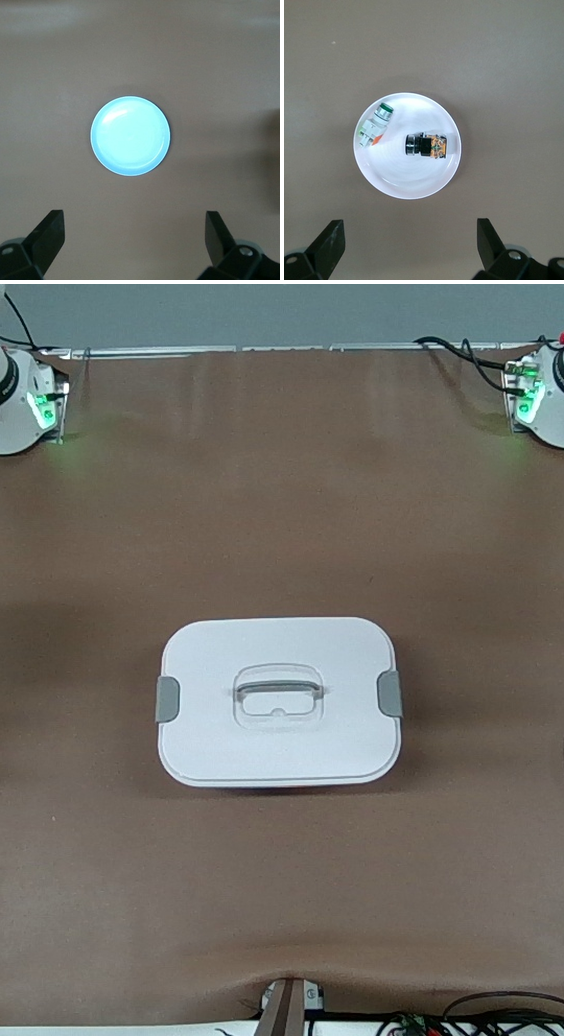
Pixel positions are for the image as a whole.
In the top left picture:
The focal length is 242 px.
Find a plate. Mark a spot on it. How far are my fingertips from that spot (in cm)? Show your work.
Where the fingertips would meet: pixel (134, 224), depth ~ 16.4 cm
Plate: pixel (131, 136), depth ~ 57.1 cm
Ahead = object depth - fingertip depth = 57.1 - 16.4 = 40.7 cm
Right of the fingertips ~ -3.3 cm
Down from the fingertips ~ -5.6 cm
Straight-line distance = sqrt(ahead**2 + right**2 + down**2) = sqrt(40.7**2 + (-3.3)**2 + (-5.6)**2) = 41.2 cm
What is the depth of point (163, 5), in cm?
55.8
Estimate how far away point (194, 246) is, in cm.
58.7
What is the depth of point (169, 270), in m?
0.592
